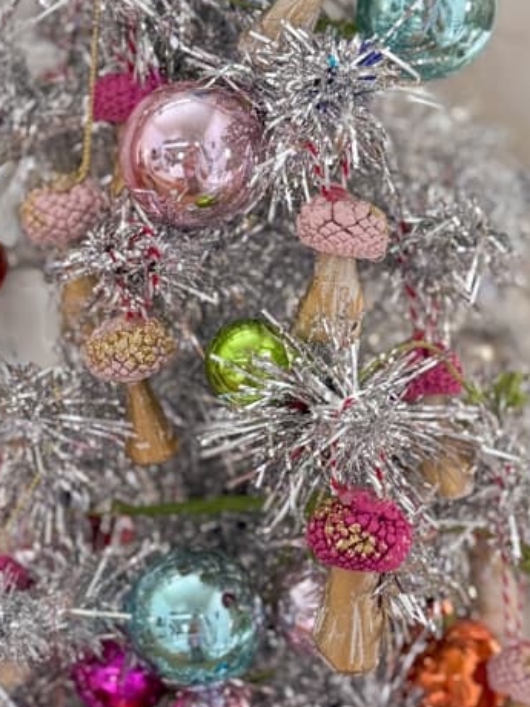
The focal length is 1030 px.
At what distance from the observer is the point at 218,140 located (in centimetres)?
46

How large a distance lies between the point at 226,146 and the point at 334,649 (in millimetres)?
237

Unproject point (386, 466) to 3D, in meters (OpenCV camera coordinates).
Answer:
(0.05, 0.05, 0.46)

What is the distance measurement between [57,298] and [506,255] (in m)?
0.25

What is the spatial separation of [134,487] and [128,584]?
0.06 m

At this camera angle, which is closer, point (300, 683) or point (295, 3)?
point (295, 3)

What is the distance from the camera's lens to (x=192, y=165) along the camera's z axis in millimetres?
461

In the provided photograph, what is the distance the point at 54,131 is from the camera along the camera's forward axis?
590mm

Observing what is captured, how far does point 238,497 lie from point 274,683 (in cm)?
12

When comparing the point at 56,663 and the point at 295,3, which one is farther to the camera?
the point at 56,663

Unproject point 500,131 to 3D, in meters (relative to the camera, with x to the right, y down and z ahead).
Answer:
(0.20, -0.18, 0.86)

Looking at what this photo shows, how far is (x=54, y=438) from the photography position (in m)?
0.54

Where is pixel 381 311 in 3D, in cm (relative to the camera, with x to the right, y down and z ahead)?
(7, -3, 65)

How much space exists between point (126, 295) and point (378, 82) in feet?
0.50

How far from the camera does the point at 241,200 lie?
1.58ft

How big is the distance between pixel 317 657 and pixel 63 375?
0.72ft

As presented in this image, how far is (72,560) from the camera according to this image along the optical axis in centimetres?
59

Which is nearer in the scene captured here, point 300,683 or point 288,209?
point 288,209

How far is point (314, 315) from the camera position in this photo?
1.61 feet

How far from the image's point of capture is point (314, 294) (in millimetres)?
491

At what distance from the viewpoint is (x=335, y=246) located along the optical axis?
18.3 inches
